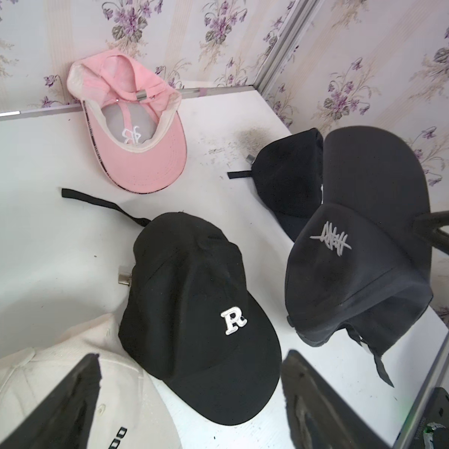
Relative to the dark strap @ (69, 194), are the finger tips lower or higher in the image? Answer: Lower
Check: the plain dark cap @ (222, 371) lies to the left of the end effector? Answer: No
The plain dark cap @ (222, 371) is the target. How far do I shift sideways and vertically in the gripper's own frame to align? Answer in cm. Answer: Right 3.6 cm, down 21.8 cm
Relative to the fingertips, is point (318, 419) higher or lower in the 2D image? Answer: Lower
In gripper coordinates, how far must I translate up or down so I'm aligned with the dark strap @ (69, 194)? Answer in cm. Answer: Down 4.9 cm
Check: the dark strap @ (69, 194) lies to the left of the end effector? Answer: Yes
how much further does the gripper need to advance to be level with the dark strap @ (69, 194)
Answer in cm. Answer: Roughly 29.4 cm
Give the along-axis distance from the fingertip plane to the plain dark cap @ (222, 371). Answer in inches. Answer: Roughly 5.7 in
